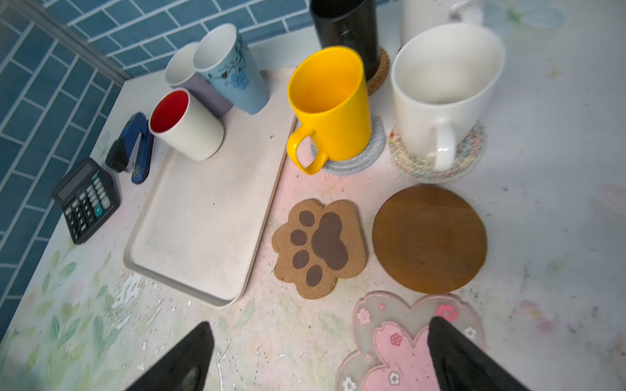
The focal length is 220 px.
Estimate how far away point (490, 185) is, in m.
0.240
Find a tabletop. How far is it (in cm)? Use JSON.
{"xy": [542, 203], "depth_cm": 21.9}
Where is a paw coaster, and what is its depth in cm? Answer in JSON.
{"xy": [320, 247], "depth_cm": 27.6}
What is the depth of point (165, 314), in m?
0.330
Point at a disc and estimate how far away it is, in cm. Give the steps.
Position in the image: (428, 238)
Endpoints: (392, 277), (467, 202)
Size in the image = √((467 - 392)² + (277 - 202)²) = 106 px
Physical size ≈ 10.8 cm
Distance = focal length · physical size / size in the image = 220 · 10.8 / 106 = 22.4 cm
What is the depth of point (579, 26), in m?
0.262
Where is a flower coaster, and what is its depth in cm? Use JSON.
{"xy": [399, 341], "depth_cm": 22.2}
